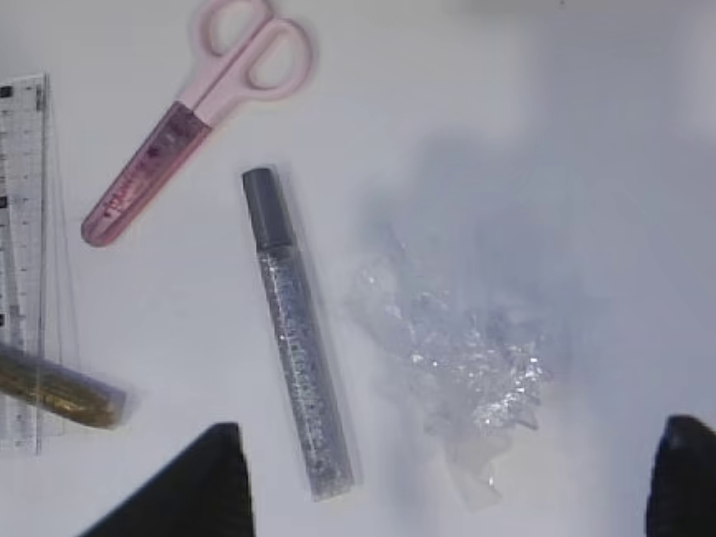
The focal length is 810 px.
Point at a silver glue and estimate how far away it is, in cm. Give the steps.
Location: (298, 334)
Edges: (260, 167), (336, 494)
Span in the image = √((336 − 260)² + (494 − 167)²) = 336 px
Actual span ≈ 13.0 cm
Depth = focal length × actual span ÷ span in the image = 810 × 13.0 ÷ 336 = 31.3 cm
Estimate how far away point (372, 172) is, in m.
0.323
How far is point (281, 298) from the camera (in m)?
0.313
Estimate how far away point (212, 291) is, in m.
0.329
